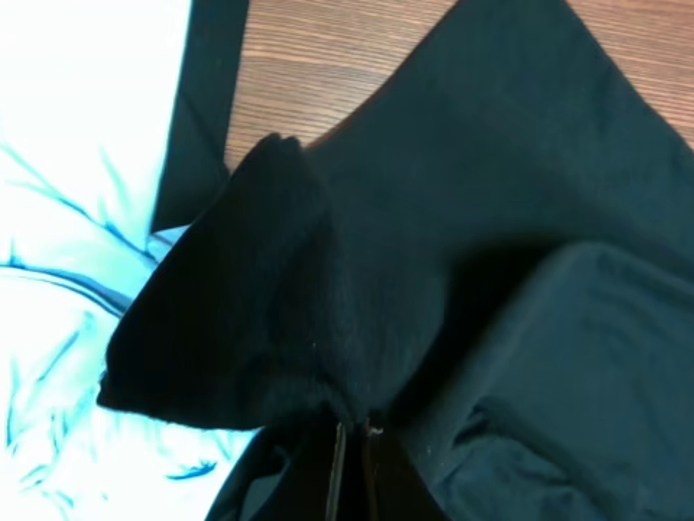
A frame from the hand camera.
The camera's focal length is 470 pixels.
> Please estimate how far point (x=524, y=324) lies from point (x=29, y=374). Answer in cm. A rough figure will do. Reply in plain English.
I get 37 cm.
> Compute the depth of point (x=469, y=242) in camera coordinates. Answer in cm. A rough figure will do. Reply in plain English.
Close to 37 cm.
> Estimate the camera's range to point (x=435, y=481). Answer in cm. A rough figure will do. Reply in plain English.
37 cm or so.
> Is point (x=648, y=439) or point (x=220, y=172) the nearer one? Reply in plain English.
Point (x=220, y=172) is closer.
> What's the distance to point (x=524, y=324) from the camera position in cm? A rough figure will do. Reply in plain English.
37 cm, roughly.
